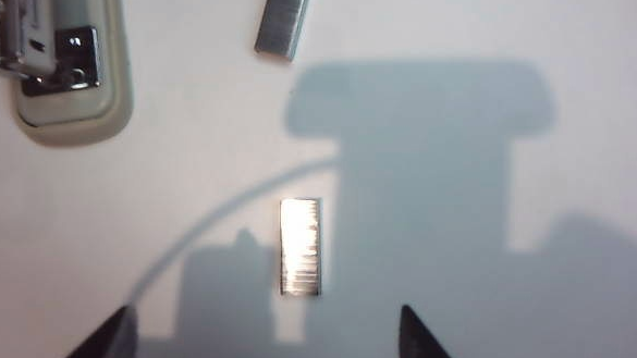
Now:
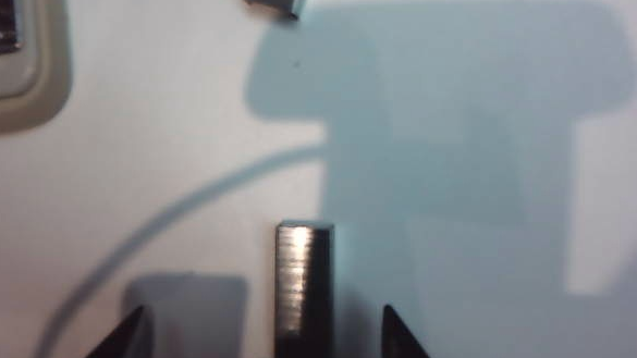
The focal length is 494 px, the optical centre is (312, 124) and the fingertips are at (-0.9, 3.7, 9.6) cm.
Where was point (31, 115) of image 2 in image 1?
[104, 131]
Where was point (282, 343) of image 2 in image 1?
[285, 281]
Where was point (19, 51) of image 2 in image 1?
[99, 87]
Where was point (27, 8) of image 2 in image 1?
[105, 58]
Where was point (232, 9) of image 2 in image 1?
[245, 55]
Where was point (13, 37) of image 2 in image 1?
[95, 78]
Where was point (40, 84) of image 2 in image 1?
[114, 109]
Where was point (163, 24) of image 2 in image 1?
[197, 66]
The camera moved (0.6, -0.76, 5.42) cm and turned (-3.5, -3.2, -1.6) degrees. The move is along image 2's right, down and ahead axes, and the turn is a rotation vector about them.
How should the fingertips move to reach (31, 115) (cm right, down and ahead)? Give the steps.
In image 1: (104, 131)
Lens distortion: small
With the camera's turn undone = (104, 131) rotated by (3.5, 3.2, 1.6) degrees = (136, 96)
Parallax in x = 136 - 31 = 105 px
Pixels from centre = 136 - 312 = -176 px
Depth = (focal length * move right - pixels from centre * move ahead) / parallax = (494 * 0.6 - (-176) * 5.42) / 105 = (296.4 - (-953.92)) / 105 = 1250.32 / 105 = 11.9 cm
Right of the camera = (x - centre x) * depth / focal length = (31 - 312) * 11.9 / 494 = -6.8 cm
Down from the camera = (y - centre y) * depth / focal length = (115 - 124) * 11.9 / 494 = -0.2 cm
Offset = (right, down, depth) - fingertips = (-6.8, -0.2, 11.9) - (-0.9, 3.7, 9.6) = (-5.9, -3.9, 2.3) cm
Is that point where the fingertips would close? no
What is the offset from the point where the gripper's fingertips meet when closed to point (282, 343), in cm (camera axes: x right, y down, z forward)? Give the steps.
In image 1: (285, 281)
Lens distortion: small
With the camera's turn undone = (285, 281) rotated by (3.5, 3.2, 1.6) degrees = (309, 248)
Parallax in y = 248 - 343 = -95 px
Pixels from centre = 248 - 124 = 124 px
Depth = (focal length * move down - pixels from centre * move ahead) / parallax = (494 * (-0.76) - 124 * 5.42) / (-95) = (-375.44 - 672.08) / (-95) = -1047.52 / (-95) = 11.0 cm
Right of the camera = (x - centre x) * depth / focal length = (282 - 312) * 11.0 / 494 = -0.7 cm
Down from the camera = (y - centre y) * depth / focal length = (343 - 124) * 11.0 / 494 = 4.9 cm
Offset = (right, down, depth) - fingertips = (-0.7, 4.9, 11.0) - (-0.9, 3.7, 9.6) = (0.2, 1.2, 1.4) cm
Is that point where the fingertips would close? maybe
